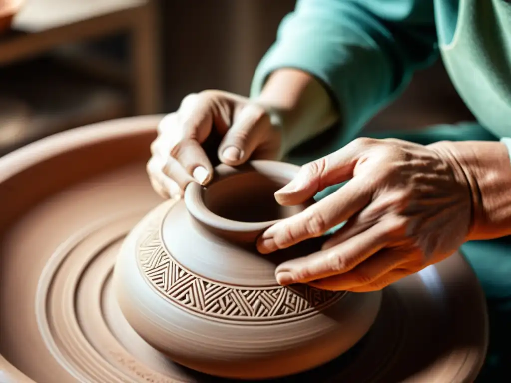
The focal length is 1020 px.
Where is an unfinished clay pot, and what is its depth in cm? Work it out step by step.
Position in the image: (232, 283)
Endpoints: (138, 226), (345, 350)
Apparent size = sqrt((345 - 138)**2 + (350 - 226)**2) = 241 px
Physical size ~ 19.5 cm
Depth = focal length * physical size / apparent size = 1020 * 19.5 / 241 = 82.5 cm
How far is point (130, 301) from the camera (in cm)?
84.7
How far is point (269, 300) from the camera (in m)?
0.814
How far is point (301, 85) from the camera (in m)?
1.055
